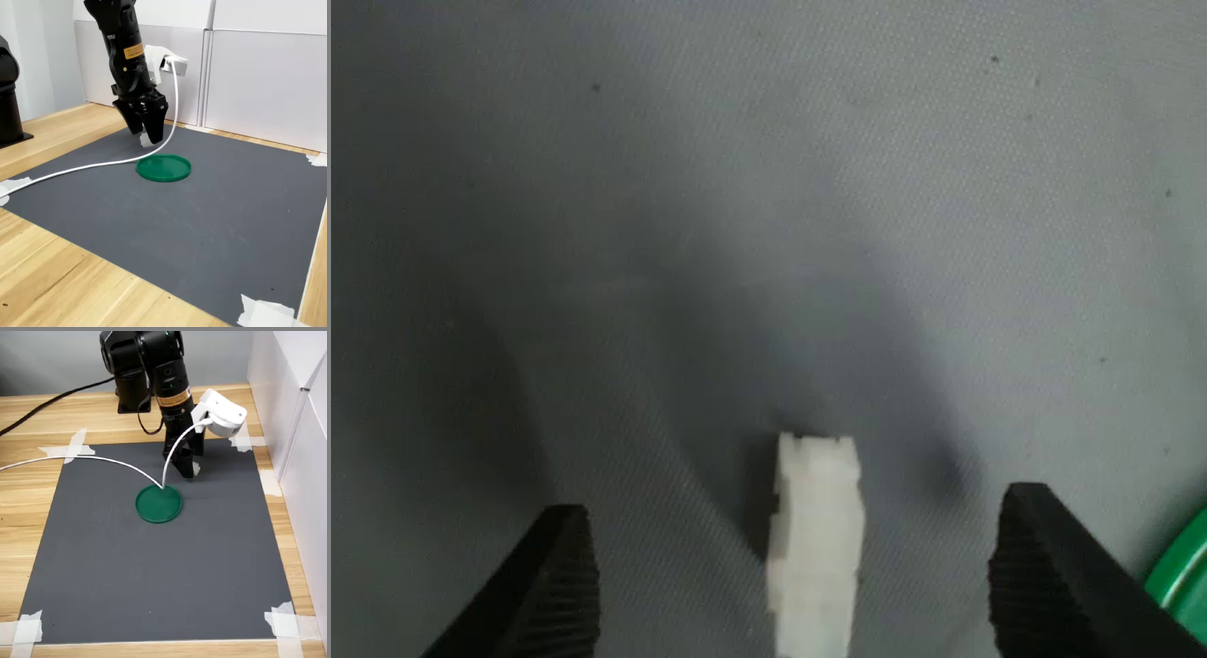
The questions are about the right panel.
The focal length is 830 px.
est. distance the spot at [427, 603] to the white terminal seen at [813, 542]: 69 millimetres
nearest to cam (the spot at [354, 622]|the white terminal seen at [813, 542]): The white terminal seen at [813, 542]
distance from the spot at [1069, 416] to the spot at [481, 238]: 92 millimetres
range the spot at [333, 464] to the spot at [725, 543]: 62 millimetres
the spot at [481, 238] camera depth: 121 millimetres
